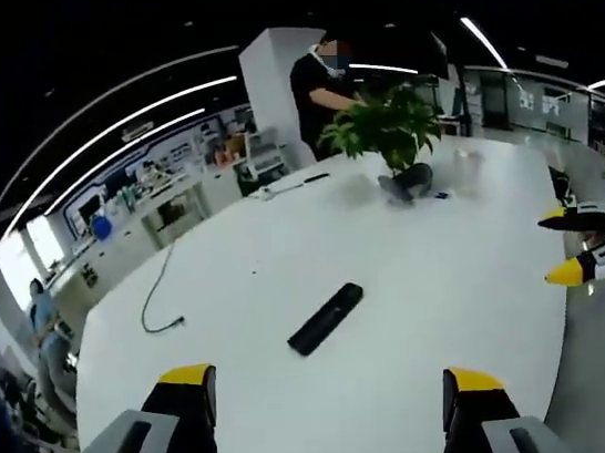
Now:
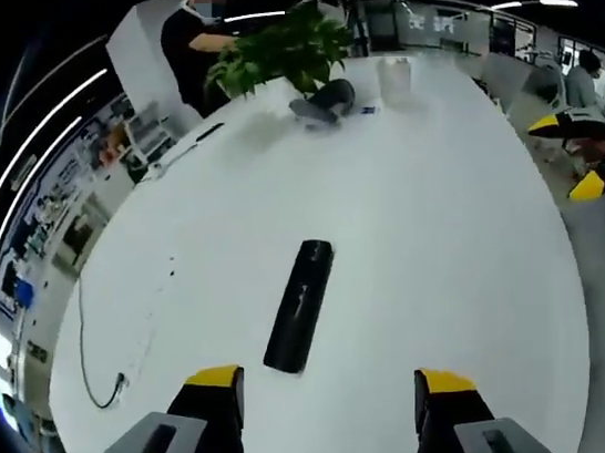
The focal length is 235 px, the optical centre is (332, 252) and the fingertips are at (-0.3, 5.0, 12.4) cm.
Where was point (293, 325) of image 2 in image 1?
[321, 327]
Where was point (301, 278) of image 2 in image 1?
[337, 303]
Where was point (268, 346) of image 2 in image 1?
[297, 332]
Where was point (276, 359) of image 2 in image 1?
[298, 342]
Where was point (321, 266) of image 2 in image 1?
[353, 300]
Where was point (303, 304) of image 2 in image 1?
[332, 317]
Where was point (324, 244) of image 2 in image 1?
[359, 288]
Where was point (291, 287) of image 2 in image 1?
[328, 306]
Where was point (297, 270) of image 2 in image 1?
[336, 298]
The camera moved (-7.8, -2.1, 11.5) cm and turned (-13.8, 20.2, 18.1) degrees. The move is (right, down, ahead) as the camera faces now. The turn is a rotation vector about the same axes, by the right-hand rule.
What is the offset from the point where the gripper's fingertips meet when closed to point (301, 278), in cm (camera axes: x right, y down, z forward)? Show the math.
In image 1: (337, 303)
Lens distortion: small
Without the rotation = (337, 303) rotated by (13.8, -20.2, -18.1) degrees = (260, 256)
Shift in x = 260 - 301 = -41 px
Pixels from centre = 260 - 332 = -72 px
Depth = (focal length × move right - pixels from centre × move ahead) / shift = (235 × (-7.8) - (-72) × 11.5) / (-41) = (-1833 - (-828)) / (-41) = -1005 / (-41) = 24.5 cm
Right of the camera = (x - centre x) × depth / focal length = (301 - 332) × 24.5 / 235 = -3.2 cm
Down from the camera = (y - centre y) × depth / focal length = (278 - 252) × 24.5 / 235 = 2.7 cm
Offset = (right, down, depth) - fingertips = (-3.2, 2.7, 24.5) - (-0.3, 5.0, 12.4) = (-2.9, -2.3, 12.1) cm
Between the fingers? no
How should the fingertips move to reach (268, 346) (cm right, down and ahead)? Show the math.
In image 1: (297, 332)
Lens distortion: small
Without the rotation = (297, 332) rotated by (13.8, -20.2, -18.1) degrees = (230, 298)
Shift in y = 298 - 346 = -48 px
Pixels from centre = 298 - 252 = 46 px
Depth = (focal length × move down - pixels from centre × move ahead) / shift = (235 × (-2.1) - 46 × 11.5) / (-48) = (-493.5 - 529) / (-48) = -1022.5 / (-48) = 21.3 cm
Right of the camera ≈ -6.2 cm
Down from the camera ≈ 9.2 cm
Offset = (right, down, depth) - fingertips = (-6.2, 9.2, 21.3) - (-0.3, 5.0, 12.4) = (-5.9, 4.2, 8.9) cm
Between the fingers? no
